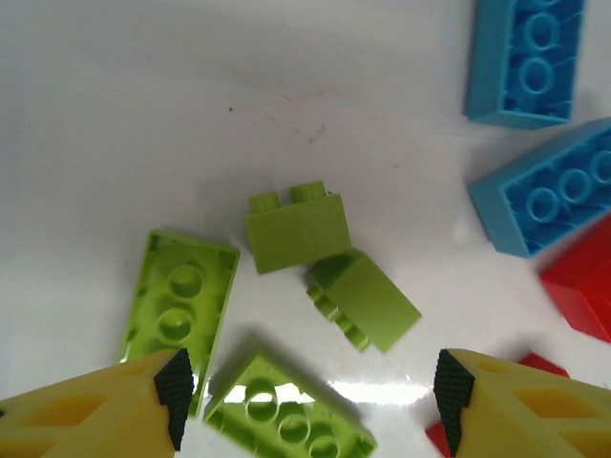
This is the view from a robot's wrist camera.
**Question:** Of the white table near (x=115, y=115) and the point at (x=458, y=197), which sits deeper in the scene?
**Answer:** the point at (x=458, y=197)

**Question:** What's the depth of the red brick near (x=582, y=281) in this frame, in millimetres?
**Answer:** 150 mm

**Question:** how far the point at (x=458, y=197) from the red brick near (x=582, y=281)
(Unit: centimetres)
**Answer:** 5.9 cm

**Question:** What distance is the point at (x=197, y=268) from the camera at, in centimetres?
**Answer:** 13.3 cm

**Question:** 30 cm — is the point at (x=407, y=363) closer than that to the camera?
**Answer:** yes

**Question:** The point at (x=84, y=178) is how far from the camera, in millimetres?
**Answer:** 133 mm

